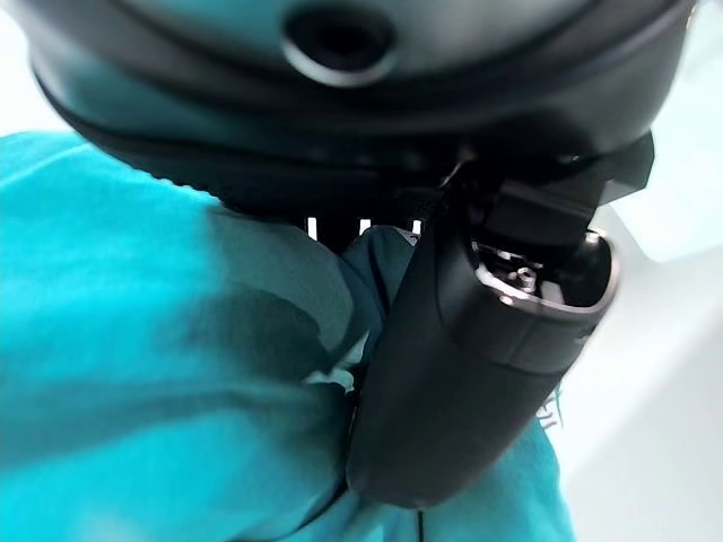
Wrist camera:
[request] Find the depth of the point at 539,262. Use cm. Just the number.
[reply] 7
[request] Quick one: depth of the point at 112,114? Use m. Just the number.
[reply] 0.06
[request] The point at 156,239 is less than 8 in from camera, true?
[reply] yes
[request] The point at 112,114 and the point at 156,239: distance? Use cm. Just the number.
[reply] 6
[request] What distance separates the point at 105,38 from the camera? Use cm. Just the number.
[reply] 5
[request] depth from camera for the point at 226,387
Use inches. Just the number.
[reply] 4
